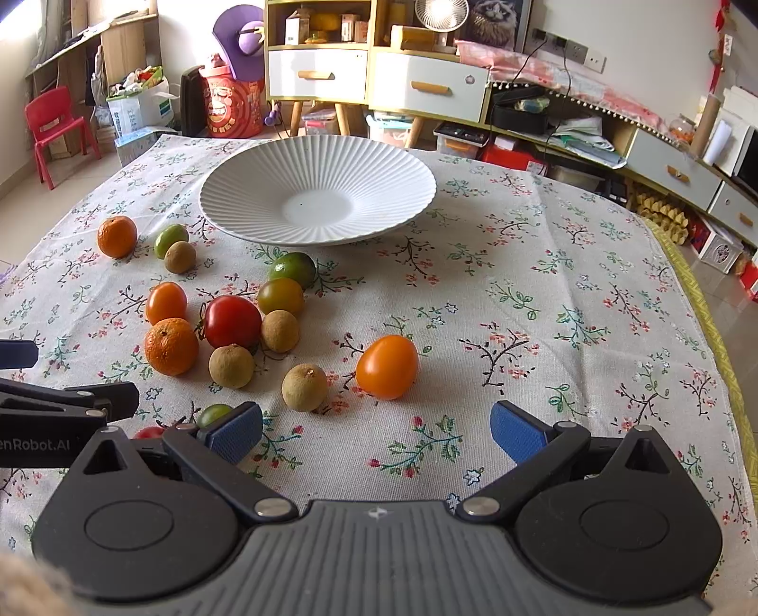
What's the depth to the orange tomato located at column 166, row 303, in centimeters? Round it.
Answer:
Around 21 centimeters.
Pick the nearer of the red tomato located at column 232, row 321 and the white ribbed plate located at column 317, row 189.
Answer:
The red tomato, by the look of it.
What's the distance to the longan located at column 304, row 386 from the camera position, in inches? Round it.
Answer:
Looks like 7 inches.
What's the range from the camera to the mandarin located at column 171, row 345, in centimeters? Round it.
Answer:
Around 18 centimeters.
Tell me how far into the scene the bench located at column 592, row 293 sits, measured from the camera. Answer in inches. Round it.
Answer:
10 inches, roughly.
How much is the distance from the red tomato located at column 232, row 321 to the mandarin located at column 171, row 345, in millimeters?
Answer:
Approximately 41 millimeters.
